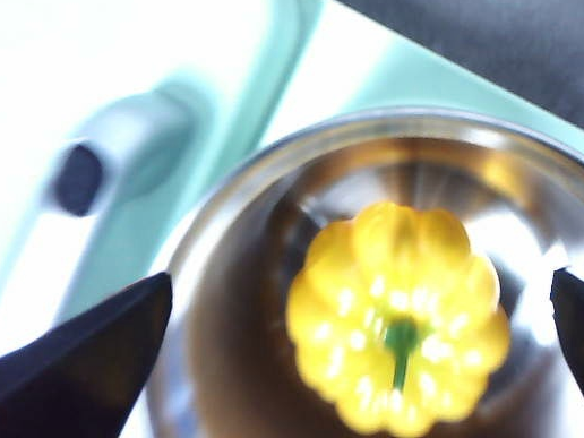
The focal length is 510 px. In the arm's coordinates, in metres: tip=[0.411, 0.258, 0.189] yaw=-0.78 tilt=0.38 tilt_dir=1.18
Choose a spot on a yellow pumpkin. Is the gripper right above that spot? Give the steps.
Yellow pumpkin: pixel (396, 319)
Where the gripper would land: (382, 252)
Error right in the image ≈ 0.006 m
Error up in the image ≈ -0.021 m
Image right, in the arm's axes = (cos(yaw), sin(yaw)) = (cos(-0.78), sin(-0.78)) = (0.711, -0.703)
Image up, in the arm's axes = (-sin(yaw), cos(yaw)) = (0.703, 0.711)
Move = error right × image right + error up × image up = 0.006 × (0.711, -0.703) + (-0.021) × (0.703, 0.711) = (-0.010, -0.019) m
Target = tip + move = (0.411, 0.258) + (-0.010, -0.019) = (0.401, 0.239) m
Distance to move = √((-0.010)² + (-0.019)²) = 0.021 m
Lined up (within 0.02 m)? 0.021 ≥ 0.02, so no
